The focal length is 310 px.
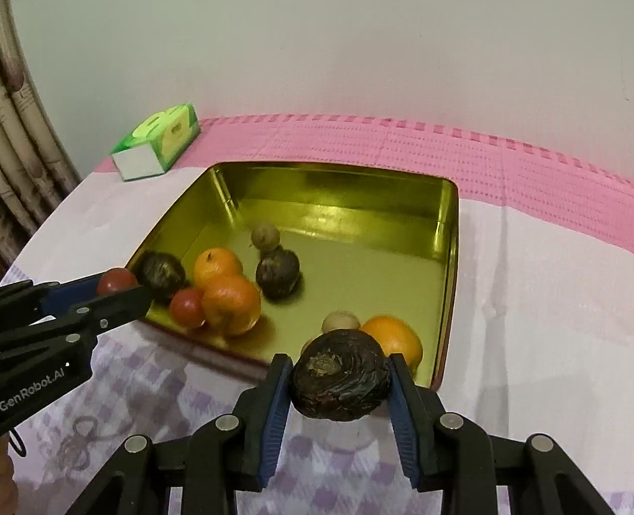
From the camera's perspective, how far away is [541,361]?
0.543ft

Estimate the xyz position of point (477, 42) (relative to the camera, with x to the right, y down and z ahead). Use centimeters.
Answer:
(19.0, -27.3, 28.3)

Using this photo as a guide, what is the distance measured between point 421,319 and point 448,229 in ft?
0.281

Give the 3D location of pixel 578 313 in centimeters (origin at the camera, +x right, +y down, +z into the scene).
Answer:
(20.7, 4.0, 18.2)

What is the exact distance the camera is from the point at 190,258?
28.4cm

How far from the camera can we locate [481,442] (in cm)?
6.0

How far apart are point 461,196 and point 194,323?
0.885 feet

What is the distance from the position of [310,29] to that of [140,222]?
0.343 m

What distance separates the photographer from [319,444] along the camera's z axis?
0.528ft

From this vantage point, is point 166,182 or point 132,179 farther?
point 132,179

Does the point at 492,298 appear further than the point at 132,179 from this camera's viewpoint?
No

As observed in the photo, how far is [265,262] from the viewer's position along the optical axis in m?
0.230

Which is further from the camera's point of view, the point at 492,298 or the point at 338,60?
the point at 338,60

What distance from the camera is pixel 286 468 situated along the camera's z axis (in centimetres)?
15.3

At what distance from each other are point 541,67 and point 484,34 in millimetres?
82

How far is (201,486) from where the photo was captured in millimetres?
51

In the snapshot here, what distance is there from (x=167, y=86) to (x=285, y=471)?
25.53 inches

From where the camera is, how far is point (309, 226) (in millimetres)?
286

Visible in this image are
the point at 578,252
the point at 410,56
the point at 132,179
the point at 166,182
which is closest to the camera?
the point at 578,252

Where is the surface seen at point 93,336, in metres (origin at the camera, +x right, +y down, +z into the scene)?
(-0.103, 0.033, 0.113)

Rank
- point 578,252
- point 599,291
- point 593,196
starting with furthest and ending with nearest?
point 593,196
point 578,252
point 599,291

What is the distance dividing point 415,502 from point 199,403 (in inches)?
6.00

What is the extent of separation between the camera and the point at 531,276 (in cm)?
21.3
